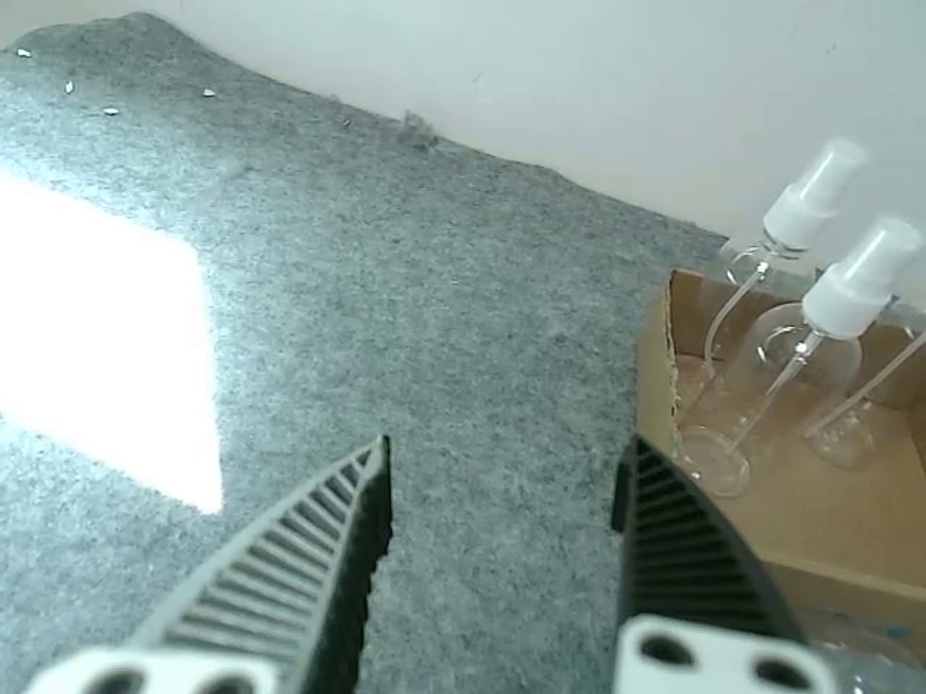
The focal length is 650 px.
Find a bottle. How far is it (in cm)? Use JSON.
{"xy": [802, 350], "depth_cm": 25.1}
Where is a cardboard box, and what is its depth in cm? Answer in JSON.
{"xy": [837, 535], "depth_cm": 30.8}
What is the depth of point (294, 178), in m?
0.44
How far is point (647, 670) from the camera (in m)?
0.07
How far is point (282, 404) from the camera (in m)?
0.31
